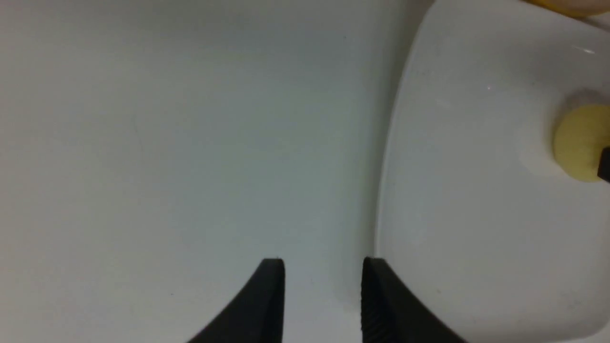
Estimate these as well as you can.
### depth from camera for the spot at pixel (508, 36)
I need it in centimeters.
~29.5 centimeters

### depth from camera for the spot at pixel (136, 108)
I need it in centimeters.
~22.3 centimeters

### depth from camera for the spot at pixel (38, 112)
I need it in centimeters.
~20.7 centimeters

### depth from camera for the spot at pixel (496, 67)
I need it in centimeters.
~29.6 centimeters

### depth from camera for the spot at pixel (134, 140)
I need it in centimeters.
~22.4 centimeters

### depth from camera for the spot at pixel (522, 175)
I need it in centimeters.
~32.2 centimeters

